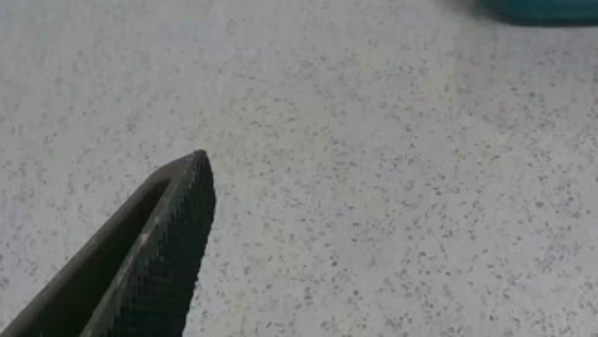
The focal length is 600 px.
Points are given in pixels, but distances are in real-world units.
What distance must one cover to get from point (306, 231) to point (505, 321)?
0.396 ft

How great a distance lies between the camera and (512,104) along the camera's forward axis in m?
0.39

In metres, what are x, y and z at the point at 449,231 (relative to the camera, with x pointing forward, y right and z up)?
(0.320, 0.084, -0.035)

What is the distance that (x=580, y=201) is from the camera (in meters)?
0.32

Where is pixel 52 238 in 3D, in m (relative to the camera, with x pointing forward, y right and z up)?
(0.370, -0.143, -0.042)

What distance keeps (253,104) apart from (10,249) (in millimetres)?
176

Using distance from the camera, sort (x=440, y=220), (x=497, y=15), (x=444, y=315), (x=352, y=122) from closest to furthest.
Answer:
(x=444, y=315)
(x=440, y=220)
(x=352, y=122)
(x=497, y=15)

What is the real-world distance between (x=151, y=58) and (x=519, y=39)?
0.29 metres

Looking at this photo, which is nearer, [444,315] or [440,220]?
[444,315]

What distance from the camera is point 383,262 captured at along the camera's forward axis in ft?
1.03

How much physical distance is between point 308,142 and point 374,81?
7.5 cm

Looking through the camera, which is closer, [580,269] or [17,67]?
[580,269]

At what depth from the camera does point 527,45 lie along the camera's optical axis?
1.412ft

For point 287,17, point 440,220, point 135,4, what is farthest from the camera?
point 135,4

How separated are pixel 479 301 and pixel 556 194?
0.09 metres

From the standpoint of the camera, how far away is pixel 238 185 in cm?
37.6

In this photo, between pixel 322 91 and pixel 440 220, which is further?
pixel 322 91

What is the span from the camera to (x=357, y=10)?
504 millimetres

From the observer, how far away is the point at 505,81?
404 millimetres

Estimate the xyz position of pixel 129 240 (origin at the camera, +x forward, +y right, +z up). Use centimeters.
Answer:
(9.9, -2.7, -1.2)

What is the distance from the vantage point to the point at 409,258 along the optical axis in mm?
312

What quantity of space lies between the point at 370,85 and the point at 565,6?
15.5cm

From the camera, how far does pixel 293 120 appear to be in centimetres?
41.1
